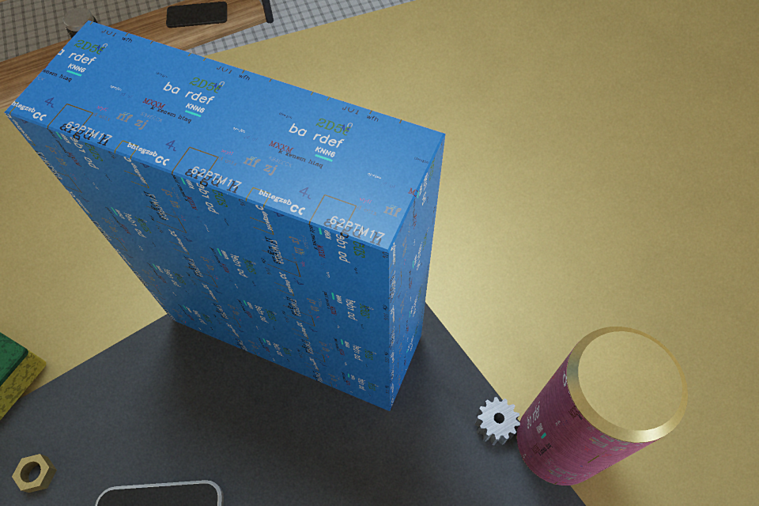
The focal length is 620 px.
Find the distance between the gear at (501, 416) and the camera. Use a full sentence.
From the viewpoint of this photo, the gear at (501, 416) is 15.2 inches away.
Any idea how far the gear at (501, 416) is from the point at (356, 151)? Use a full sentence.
Between the gear at (501, 416) and the point at (356, 151), the distance is 8.8 inches.
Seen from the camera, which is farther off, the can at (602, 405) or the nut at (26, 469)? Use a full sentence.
Between the nut at (26, 469) and the can at (602, 405), the one that lies farther from the camera is the nut.
